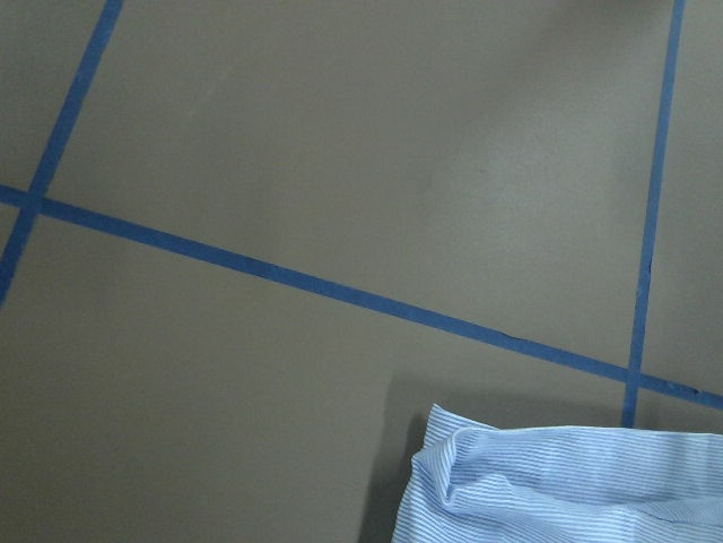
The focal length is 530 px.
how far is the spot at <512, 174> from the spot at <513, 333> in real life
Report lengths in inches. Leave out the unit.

4.3

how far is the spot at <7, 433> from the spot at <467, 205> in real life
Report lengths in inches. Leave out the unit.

11.9

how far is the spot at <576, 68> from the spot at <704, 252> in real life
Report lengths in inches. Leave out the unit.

6.6

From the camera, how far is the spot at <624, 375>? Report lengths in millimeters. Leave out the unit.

363

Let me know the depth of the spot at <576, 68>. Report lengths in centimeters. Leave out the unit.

39.5

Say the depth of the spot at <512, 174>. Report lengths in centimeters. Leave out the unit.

36.8

